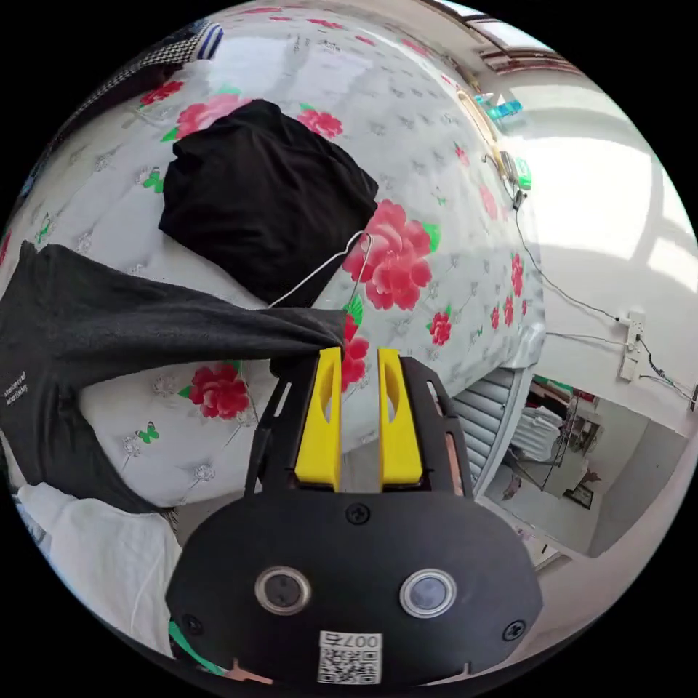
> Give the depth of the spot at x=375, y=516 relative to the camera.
Close to 4.3 cm.
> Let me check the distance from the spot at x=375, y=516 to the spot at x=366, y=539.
My estimate is 0.7 cm.
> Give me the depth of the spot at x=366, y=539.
Approximately 3.8 cm.
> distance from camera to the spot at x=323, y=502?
Around 4.7 cm.
